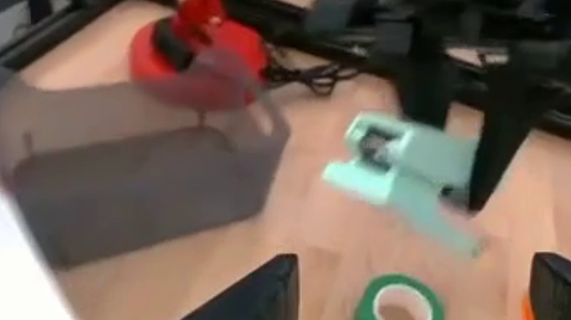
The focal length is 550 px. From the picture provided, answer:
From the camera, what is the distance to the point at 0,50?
55.9 centimetres

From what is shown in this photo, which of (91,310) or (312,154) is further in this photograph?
(312,154)

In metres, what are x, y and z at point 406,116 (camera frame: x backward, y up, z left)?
(-0.275, 0.022, -0.062)

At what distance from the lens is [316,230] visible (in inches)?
18.18

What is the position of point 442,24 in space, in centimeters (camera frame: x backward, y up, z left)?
(-25.8, 6.5, -7.5)

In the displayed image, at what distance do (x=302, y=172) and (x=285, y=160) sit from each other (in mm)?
21

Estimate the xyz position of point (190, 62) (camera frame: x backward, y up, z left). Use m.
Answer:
(-0.547, 0.093, 0.089)

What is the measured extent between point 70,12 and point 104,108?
201 mm

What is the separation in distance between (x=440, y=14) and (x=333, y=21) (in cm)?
5.8

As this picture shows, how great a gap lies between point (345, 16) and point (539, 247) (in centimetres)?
32.1

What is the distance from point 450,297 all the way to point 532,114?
22.4 cm

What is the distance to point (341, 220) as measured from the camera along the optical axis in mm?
474

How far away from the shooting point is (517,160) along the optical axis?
0.575m

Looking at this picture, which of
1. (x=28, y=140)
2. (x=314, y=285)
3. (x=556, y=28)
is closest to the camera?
(x=556, y=28)

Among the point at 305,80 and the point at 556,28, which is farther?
the point at 305,80

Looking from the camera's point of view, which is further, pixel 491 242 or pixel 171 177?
pixel 491 242

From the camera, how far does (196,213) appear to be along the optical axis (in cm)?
42.6

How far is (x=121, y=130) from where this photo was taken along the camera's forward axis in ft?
1.656

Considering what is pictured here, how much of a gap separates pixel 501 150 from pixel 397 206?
2.78 inches

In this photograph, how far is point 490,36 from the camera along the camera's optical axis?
24.9cm

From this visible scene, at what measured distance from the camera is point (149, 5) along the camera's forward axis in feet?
2.279

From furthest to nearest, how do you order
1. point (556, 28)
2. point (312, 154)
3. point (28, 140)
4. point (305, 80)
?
point (305, 80) > point (312, 154) > point (28, 140) > point (556, 28)

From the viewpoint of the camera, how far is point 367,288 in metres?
0.396
